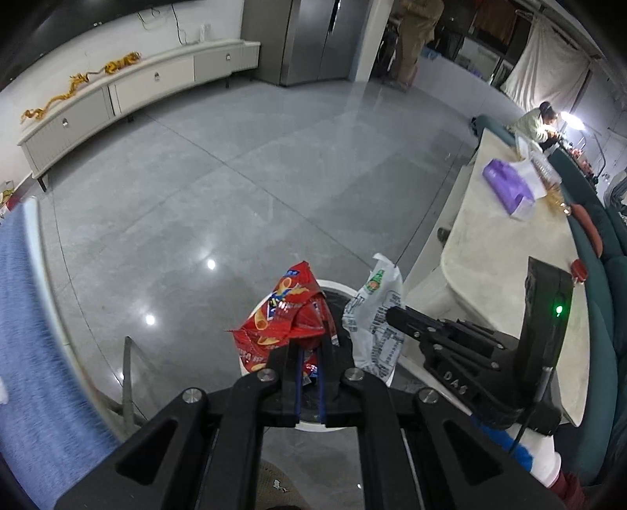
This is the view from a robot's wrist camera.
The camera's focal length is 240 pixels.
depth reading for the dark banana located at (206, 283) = Not found.
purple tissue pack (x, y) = (509, 189)
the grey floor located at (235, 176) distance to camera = 88.3 centimeters.
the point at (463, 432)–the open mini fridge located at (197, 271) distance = Not in the image.
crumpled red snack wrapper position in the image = (286, 314)
